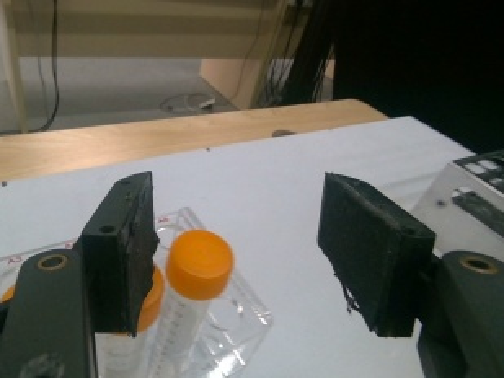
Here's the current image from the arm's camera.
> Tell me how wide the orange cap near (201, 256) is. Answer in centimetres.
2 cm
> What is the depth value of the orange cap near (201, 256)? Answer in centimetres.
11 cm
